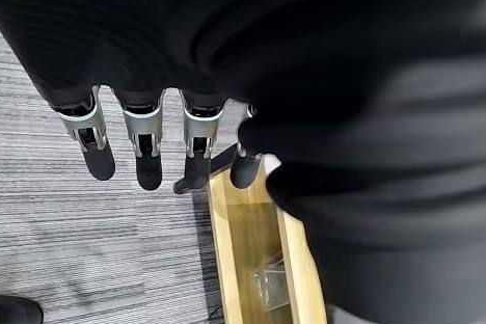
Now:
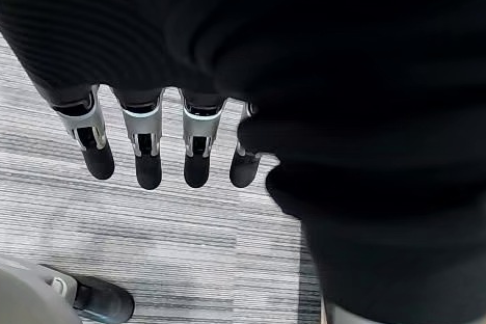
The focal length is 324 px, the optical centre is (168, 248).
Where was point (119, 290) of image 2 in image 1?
[23, 300]
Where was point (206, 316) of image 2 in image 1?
[120, 304]
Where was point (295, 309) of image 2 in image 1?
[200, 278]
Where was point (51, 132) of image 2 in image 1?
out of view
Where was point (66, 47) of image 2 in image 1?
on the gripper
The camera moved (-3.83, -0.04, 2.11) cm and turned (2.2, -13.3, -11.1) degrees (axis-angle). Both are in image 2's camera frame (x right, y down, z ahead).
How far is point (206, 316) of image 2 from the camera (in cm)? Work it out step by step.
In image 1: (120, 304)
Lens distortion: small
Corrected for the turn = (120, 304) rotated by (-2.2, 13.3, 11.1) degrees = (184, 313)
Disparity in x = 184 − 206 = -22 px
Pixels from centre = 184 − 168 = 16 px
Depth = (focal length × move right − pixels from centre × move ahead) / disparity = (324 × (-3.83) − 16 × 2.11) / (-22) = (-1240.92 − 33.76) / (-22) = -1274.68 / (-22) = 57.9 cm
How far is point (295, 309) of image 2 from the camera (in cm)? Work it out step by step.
In image 1: (200, 278)
Lens distortion: small
Corrected for the turn = (200, 278) rotated by (-2.2, 13.3, 11.1) degrees = (271, 306)
Disparity in x = 271 − 295 = -24 px
Pixels from centre = 271 − 168 = 103 px
Depth = (focal length × move right − pixels from centre × move ahead) / disparity = (324 × (-3.83) − 103 × 2.11) / (-24) = (-1240.92 − 217.33) / (-24) = -1458.25 / (-24) = 60.8 cm
